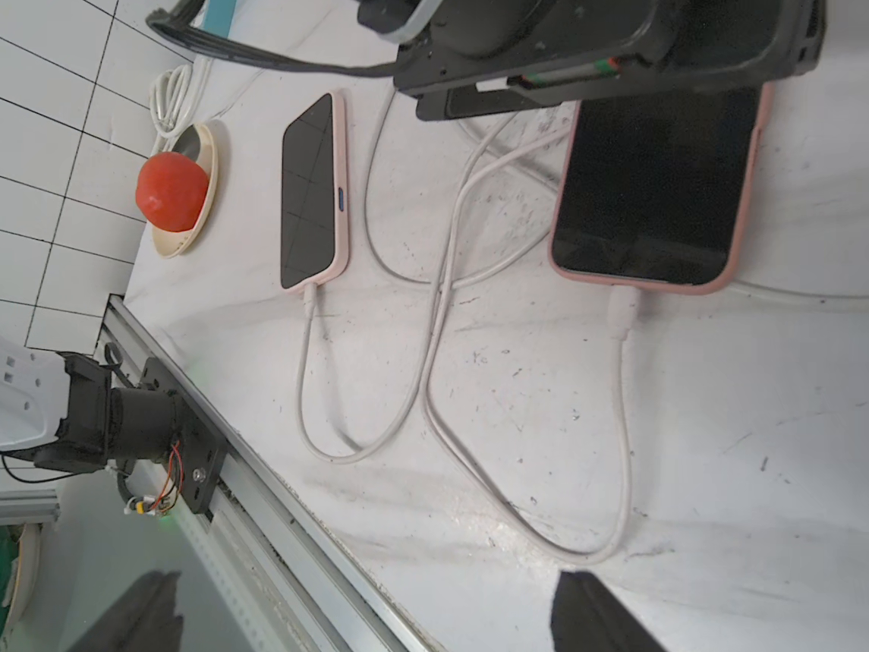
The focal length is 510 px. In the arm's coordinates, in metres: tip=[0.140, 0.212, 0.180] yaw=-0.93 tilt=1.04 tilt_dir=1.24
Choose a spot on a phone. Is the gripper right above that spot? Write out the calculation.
Phone: pixel (662, 153)
Where the gripper would land: (654, 544)
Error right in the image ≈ 0.033 m
Error up in the image ≈ 0.149 m
Image right, in the arm's axes = (cos(yaw), sin(yaw)) = (cos(-0.93), sin(-0.93)) = (0.598, -0.802)
Image up, in the arm's axes = (-sin(yaw), cos(yaw)) = (0.802, 0.598)
Move = error right · image right + error up · image up = 0.033 · (0.598, -0.802) + 0.149 · (0.802, 0.598) = (0.139, 0.063) m
New position = tip + move = (0.140, 0.212) + (0.139, 0.063) = (0.279, 0.275) m
Distance to move = √(0.139² + 0.063²) = 0.153 m
Lined up (within 0.02 m)? 0.153 ≥ 0.02, so no
